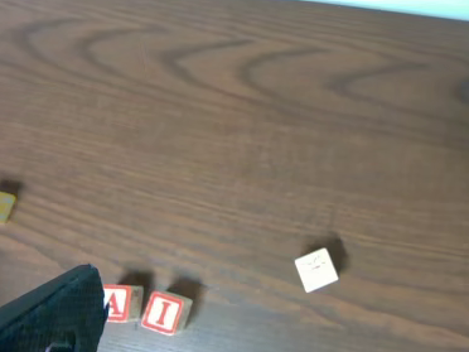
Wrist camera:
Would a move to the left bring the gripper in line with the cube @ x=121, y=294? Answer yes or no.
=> Yes
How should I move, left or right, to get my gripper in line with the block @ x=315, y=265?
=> right
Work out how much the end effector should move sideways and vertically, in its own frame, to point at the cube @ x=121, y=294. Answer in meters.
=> left by 0.159, down by 0.203
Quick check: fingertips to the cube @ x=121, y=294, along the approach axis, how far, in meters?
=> 0.205
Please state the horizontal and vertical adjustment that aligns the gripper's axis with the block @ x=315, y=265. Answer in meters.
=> right by 0.016, down by 0.178
